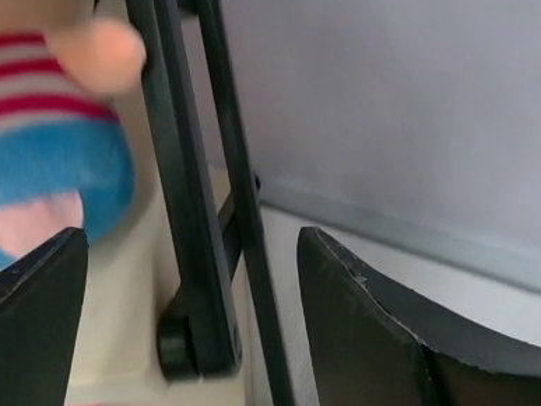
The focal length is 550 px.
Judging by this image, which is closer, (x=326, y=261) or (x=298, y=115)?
(x=326, y=261)

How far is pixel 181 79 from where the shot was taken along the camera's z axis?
0.561 feet

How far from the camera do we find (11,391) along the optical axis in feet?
0.28

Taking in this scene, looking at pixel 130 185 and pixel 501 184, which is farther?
pixel 501 184

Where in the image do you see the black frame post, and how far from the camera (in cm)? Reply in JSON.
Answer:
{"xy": [178, 175], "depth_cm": 17.1}

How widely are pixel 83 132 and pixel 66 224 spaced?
0.097ft

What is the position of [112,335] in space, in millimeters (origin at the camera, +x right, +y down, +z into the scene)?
(-56, 47, 191)

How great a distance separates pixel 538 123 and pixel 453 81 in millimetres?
53

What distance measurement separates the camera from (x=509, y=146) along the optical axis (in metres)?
0.36

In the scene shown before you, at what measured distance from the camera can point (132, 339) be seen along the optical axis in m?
0.19

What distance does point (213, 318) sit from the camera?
0.18 m

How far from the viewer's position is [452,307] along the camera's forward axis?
1.375 ft

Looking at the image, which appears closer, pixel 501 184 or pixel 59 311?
pixel 59 311

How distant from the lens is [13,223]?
16.0 centimetres

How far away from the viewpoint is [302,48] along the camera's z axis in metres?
0.37

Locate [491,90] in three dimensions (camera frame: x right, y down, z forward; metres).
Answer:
(0.127, -0.065, 0.328)

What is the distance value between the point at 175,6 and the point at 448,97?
0.726ft

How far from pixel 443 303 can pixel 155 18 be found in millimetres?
328
